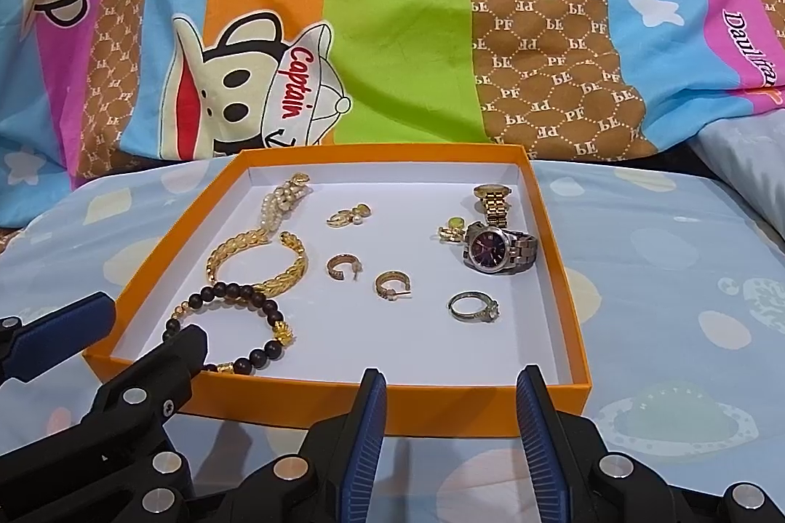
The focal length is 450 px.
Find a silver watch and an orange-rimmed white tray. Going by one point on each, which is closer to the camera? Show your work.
Silver watch: at (493, 250), depth ≈ 23.6 cm
Orange-rimmed white tray: at (449, 372), depth ≈ 18.8 cm
Depths: 18.8 < 23.6
Closer: orange-rimmed white tray
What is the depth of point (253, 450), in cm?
15.2
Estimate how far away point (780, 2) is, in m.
0.404
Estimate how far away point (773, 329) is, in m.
0.198
